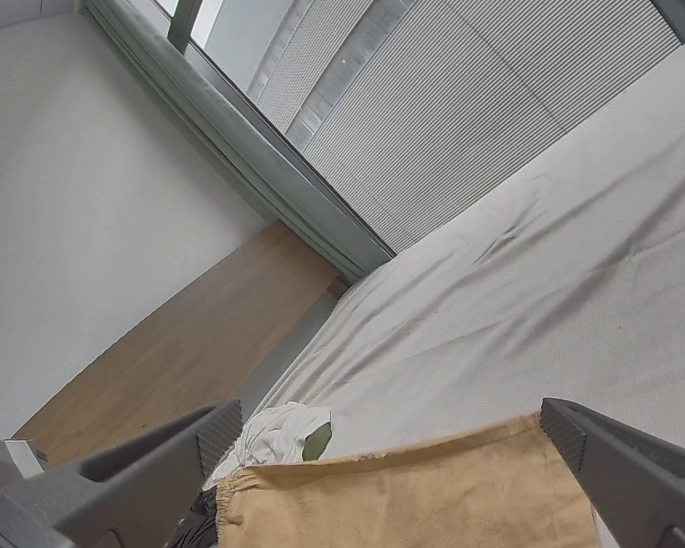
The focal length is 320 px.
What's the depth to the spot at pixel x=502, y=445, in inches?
8.7in

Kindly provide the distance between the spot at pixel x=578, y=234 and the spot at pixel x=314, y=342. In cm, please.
95.4cm

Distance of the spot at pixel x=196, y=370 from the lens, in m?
1.044m

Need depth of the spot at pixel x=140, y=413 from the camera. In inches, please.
35.3in

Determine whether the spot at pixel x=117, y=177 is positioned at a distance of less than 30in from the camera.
no

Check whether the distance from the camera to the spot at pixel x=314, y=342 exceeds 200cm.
no

